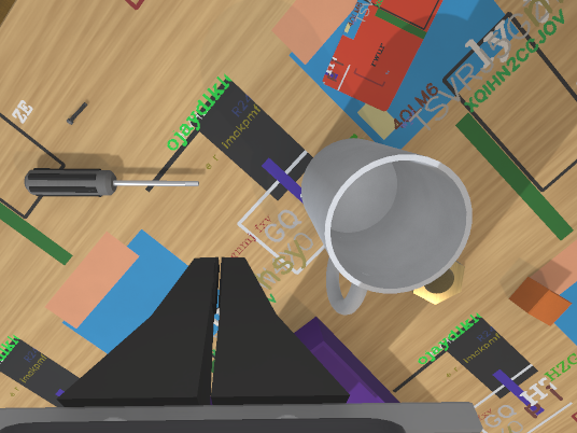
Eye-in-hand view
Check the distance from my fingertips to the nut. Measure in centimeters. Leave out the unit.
24.8

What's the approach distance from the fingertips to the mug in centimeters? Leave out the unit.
13.0

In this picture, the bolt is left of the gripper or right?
left

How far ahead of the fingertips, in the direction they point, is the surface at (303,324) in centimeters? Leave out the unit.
9.0

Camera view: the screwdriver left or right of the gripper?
left

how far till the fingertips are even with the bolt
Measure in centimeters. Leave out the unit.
17.1

